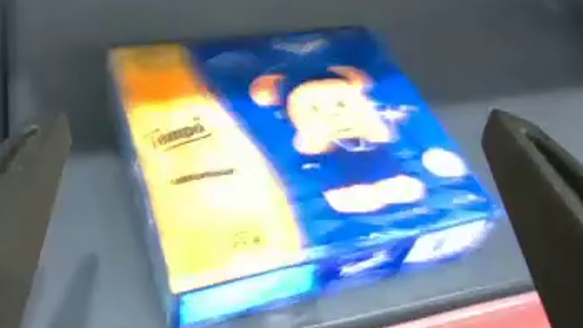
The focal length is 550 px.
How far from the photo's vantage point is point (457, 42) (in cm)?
43.2

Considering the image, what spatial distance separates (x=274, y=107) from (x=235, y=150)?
3.5 centimetres

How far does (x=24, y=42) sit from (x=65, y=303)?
19.0 cm

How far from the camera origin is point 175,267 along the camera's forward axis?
216 mm

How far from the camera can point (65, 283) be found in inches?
9.93

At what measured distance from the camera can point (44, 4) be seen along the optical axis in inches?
14.64

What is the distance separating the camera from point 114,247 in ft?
0.885

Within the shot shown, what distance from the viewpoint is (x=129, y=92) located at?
0.866 feet

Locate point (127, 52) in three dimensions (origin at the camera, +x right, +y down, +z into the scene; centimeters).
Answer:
(-8.7, -5.9, 28.2)

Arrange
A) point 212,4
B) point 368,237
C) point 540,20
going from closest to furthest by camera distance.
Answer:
point 368,237 < point 212,4 < point 540,20

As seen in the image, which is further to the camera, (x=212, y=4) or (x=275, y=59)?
(x=212, y=4)

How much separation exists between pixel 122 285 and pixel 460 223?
0.528ft

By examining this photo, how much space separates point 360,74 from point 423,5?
0.598 feet

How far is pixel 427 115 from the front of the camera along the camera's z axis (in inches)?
11.65

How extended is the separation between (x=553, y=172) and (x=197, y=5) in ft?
1.118

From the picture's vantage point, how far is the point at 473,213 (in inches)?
10.42

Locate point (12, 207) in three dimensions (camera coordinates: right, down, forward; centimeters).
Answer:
(-4.8, 0.8, 9.0)

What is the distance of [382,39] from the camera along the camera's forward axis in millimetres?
417

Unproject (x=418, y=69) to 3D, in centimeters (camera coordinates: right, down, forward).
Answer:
(9.0, -6.9, 40.4)

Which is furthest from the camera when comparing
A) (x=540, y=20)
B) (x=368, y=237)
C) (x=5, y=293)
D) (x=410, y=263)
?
(x=540, y=20)

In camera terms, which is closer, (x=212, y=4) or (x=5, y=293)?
(x=5, y=293)

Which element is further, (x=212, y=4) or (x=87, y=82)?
(x=212, y=4)

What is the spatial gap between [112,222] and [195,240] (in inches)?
2.98
